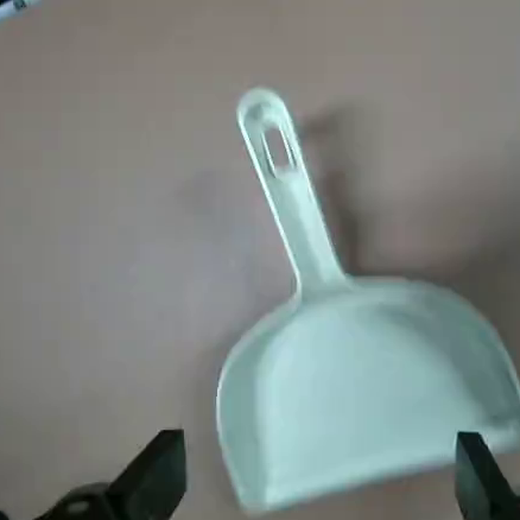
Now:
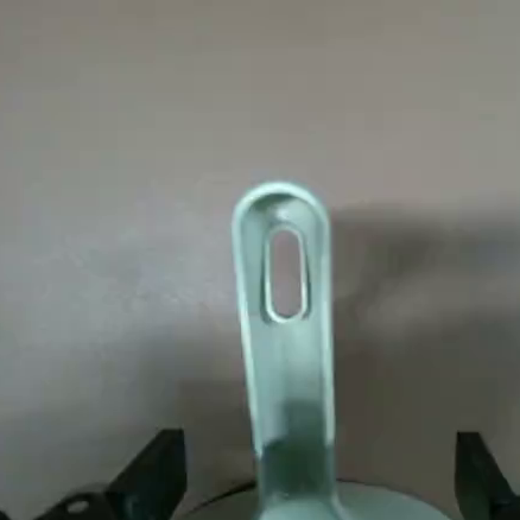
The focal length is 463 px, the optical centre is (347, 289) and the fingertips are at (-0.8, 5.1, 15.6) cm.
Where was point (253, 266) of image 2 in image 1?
[260, 152]
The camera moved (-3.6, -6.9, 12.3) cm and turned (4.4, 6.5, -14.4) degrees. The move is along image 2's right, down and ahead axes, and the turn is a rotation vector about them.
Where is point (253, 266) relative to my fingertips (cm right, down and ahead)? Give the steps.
In image 1: (260, 152)
Lens distortion: small
With the camera's turn undone = (260, 152) rotated by (-4.4, -6.5, 14.4) degrees = (240, 163)
Parallax in y = 163 - 266 = -103 px
Pixels from centre = 163 - 289 = -126 px
Depth = (focal length * move down - pixels from centre * move ahead) / parallax = (463 * (-6.9) - (-126) * 12.3) / (-103) = (-3194.7 - (-1549.8)) / (-103) = -1644.9 / (-103) = 16.0 cm
Right of the camera = (x - centre x) * depth / focal length = (253 - 347) * 16.0 / 463 = -3.2 cm
Down from the camera = (y - centre y) * depth / focal length = (266 - 289) * 16.0 / 463 = -0.8 cm
From the fingertips = (right, down, depth) - fingertips = (-3.2, -0.8, 16.0) - (-0.8, 5.1, 15.6) = (-2.4, -5.9, 0.4) cm
Between the fingers? no
